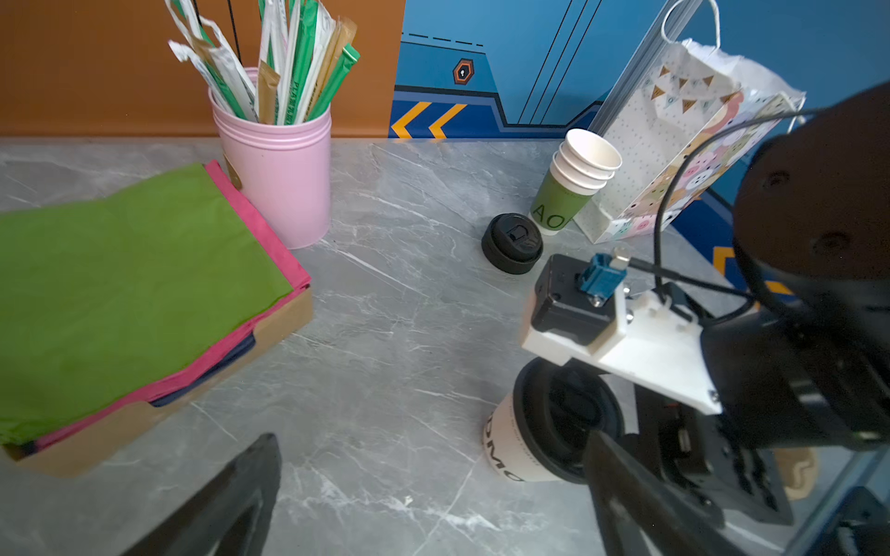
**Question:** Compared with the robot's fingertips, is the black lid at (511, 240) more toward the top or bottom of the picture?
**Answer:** The black lid at (511, 240) is nearer the top of the picture than the robot's fingertips.

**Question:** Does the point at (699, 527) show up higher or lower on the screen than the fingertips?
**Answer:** The point at (699, 527) is lower in the photo.

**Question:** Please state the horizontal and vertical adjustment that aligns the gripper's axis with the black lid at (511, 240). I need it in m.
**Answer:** The in-plane displacement from the gripper axis to the black lid at (511, 240) amounts to 0.115 m right and 0.073 m down.

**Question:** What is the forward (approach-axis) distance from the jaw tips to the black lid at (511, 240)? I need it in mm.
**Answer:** About 353 mm.

